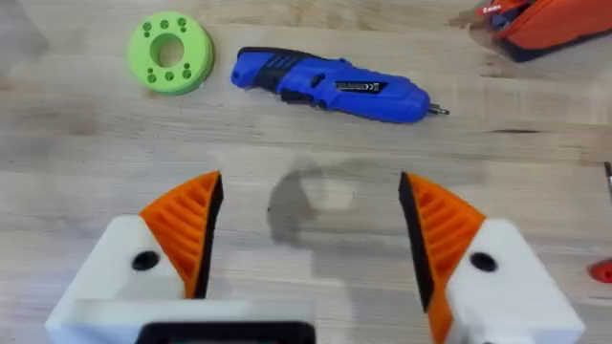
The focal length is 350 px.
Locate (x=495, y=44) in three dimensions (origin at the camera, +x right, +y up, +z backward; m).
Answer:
(0.203, 0.134, -0.382)

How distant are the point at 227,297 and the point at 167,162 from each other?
0.533ft

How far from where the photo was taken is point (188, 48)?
0.372 meters

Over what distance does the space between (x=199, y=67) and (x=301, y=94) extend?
0.115 metres

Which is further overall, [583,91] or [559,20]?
[583,91]

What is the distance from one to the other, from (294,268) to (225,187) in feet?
0.383

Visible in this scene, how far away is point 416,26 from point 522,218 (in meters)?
0.238

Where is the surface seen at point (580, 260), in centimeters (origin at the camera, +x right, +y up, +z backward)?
(28.8, -10.0, -37.1)

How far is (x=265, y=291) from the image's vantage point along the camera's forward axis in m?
0.380

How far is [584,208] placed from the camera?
37.2 cm

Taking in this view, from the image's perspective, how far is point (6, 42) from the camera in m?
0.401

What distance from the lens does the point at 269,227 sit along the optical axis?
38.3 centimetres

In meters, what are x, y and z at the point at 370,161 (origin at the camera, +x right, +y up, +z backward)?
(0.066, 0.005, -0.382)

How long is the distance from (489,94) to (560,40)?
78mm

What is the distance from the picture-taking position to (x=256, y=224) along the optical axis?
1.259 ft

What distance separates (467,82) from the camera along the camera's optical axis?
381 millimetres

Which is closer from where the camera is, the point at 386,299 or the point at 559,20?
the point at 559,20

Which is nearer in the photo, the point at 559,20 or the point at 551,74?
the point at 559,20

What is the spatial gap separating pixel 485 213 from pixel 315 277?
0.646 feet

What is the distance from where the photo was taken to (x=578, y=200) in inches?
14.69

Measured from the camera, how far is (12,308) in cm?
38.9
